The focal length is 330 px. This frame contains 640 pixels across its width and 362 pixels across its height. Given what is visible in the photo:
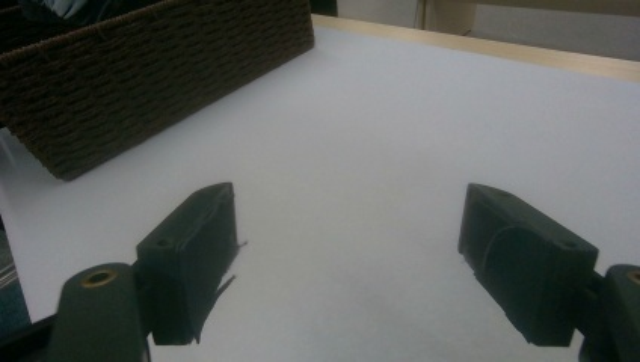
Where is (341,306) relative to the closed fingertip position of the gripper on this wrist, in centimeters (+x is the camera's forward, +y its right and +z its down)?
(9.5, 0.5, 7.4)

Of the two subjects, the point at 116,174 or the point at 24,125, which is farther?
the point at 116,174

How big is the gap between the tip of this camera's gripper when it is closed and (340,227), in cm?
14.4

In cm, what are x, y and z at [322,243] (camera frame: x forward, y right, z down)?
(24.4, 0.2, 4.7)

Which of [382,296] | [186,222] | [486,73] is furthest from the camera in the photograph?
[486,73]

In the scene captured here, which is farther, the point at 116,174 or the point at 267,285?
the point at 116,174

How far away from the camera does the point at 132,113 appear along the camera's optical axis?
34.4cm

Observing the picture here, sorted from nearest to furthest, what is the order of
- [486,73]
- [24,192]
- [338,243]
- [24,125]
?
1. [338,243]
2. [24,125]
3. [24,192]
4. [486,73]

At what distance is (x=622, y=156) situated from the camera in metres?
0.263

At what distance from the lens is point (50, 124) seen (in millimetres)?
297

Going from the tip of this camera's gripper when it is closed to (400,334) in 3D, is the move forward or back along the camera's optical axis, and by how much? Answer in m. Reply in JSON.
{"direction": "forward", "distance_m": 0.079}

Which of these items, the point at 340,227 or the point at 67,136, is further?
the point at 67,136

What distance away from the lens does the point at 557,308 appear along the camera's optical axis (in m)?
0.069

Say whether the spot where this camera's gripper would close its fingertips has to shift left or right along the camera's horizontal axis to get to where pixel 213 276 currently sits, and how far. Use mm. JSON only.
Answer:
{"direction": "left", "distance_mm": 35}

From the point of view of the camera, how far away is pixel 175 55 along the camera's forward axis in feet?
1.161

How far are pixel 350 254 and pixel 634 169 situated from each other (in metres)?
0.230

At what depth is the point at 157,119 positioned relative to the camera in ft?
1.201

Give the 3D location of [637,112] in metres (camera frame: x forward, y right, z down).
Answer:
(0.296, 0.288, -0.062)

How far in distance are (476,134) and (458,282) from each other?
158 mm

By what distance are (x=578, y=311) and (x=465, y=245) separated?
3.1cm

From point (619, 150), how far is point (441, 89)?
16.8cm

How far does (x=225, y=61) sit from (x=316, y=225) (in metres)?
0.256

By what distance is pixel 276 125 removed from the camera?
36.1 cm

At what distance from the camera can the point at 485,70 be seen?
38.6 cm

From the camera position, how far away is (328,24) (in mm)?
582

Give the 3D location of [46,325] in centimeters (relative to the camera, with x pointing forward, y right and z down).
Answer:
(5.8, -4.8, 2.6)

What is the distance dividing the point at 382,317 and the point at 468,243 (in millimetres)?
125
